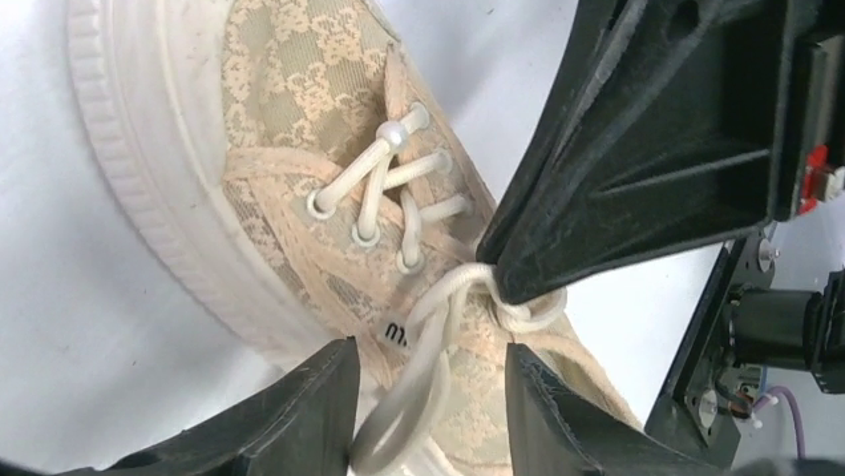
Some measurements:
Are my finger tips less than 1 inch off from the shoe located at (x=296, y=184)?
no
